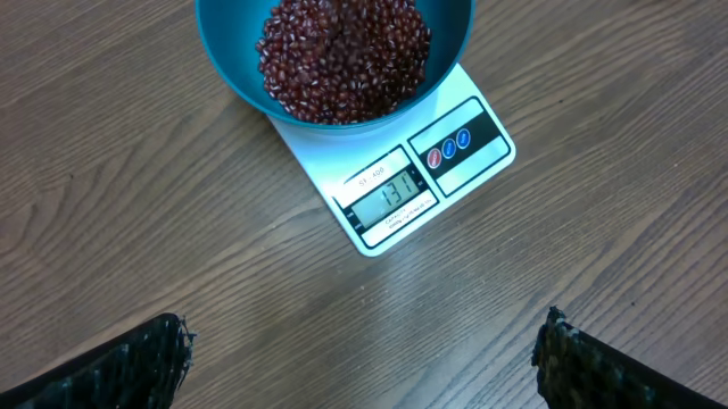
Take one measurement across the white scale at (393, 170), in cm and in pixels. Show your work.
True size ≈ 15.1 cm
Edge pixels: (319, 191), (475, 86)
Size in the image = √((475 − 319)² + (191 − 86)²) = 188 px
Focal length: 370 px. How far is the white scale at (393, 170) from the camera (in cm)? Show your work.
Depth = focal length × true size ÷ size in the image = 370 × 15.1 ÷ 188 = 29.7 cm
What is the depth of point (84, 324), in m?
0.29
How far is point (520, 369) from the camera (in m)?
0.29
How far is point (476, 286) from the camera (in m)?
0.30
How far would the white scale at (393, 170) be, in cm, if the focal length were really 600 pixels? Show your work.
Depth = focal length × true size ÷ size in the image = 600 × 15.1 ÷ 188 = 48.2 cm
